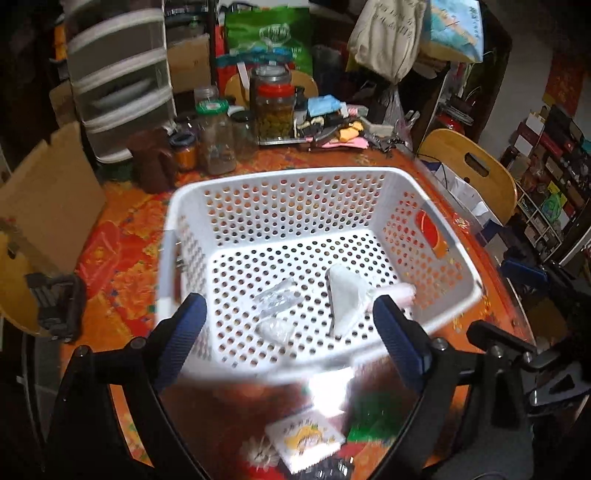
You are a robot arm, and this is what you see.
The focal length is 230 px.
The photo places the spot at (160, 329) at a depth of 3 inches.
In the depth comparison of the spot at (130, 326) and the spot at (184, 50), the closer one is the spot at (130, 326).
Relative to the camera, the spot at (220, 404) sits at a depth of 8 inches.
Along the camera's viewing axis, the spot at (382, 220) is 13 inches out.
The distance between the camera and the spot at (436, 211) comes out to 9 inches.
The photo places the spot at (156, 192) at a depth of 16 inches.
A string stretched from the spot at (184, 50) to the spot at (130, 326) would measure 34 inches.
